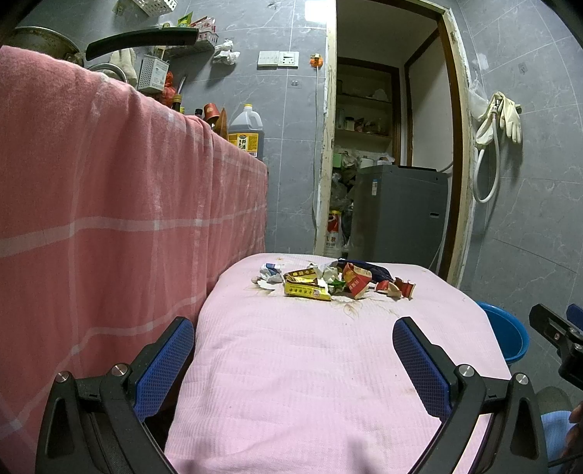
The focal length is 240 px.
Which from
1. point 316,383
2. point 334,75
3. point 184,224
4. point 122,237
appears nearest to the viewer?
point 122,237

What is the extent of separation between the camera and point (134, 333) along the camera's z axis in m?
0.18

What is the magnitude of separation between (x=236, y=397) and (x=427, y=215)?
4.770ft

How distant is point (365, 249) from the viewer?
1468 millimetres

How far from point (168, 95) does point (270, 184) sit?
62.0cm

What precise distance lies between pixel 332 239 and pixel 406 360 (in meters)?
1.80

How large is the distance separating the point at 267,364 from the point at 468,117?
1.30 m

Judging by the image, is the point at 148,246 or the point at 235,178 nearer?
the point at 148,246

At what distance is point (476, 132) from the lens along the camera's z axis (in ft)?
2.65

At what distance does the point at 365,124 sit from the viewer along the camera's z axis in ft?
6.69

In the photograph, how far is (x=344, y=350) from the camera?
0.23m

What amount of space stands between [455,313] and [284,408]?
11.47 inches

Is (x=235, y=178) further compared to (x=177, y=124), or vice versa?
(x=235, y=178)

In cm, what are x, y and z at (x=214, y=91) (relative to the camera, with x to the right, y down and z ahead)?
(-33.0, -63.4, 84.7)

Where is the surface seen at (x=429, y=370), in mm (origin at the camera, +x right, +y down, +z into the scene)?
(52, 49, 67)

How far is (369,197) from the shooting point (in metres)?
1.44

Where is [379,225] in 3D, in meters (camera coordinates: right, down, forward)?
(0.504, -0.067, 1.295)

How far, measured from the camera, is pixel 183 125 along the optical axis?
221 mm

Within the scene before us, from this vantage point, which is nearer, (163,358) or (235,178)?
(163,358)

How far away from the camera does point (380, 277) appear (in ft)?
1.22

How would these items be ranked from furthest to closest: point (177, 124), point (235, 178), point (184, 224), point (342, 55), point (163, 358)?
1. point (342, 55)
2. point (235, 178)
3. point (184, 224)
4. point (177, 124)
5. point (163, 358)

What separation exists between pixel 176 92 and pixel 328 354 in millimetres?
1132

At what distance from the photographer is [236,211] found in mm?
503
